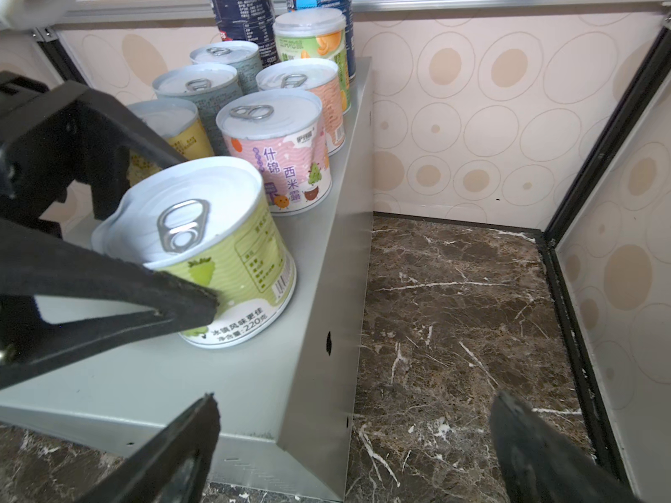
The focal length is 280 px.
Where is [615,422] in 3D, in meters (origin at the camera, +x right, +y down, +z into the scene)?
(0.462, 0.264, 0.427)

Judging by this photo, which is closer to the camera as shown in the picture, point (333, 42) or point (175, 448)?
point (175, 448)

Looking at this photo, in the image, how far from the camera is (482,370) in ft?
1.50

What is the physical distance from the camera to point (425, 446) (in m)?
0.40

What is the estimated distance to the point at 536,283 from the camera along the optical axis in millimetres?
553

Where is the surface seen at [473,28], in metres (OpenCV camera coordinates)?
(0.236, -0.356, 0.460)

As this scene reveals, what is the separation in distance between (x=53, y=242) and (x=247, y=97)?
0.553 feet

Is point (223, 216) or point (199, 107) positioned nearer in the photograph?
point (223, 216)

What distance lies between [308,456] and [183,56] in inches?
30.23

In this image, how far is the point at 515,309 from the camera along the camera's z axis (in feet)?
1.71

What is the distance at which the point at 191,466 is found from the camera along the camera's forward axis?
85 mm

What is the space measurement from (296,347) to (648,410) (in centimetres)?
55.1

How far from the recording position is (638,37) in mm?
401

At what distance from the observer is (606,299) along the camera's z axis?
48.2cm

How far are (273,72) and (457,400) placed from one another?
1.590 ft

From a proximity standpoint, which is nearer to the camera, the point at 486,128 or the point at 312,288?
the point at 312,288

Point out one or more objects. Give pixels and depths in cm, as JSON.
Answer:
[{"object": "green can", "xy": [237, 262], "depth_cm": 12.9}, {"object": "table", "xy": [258, 392], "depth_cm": 13.8}]

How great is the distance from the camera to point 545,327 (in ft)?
1.61
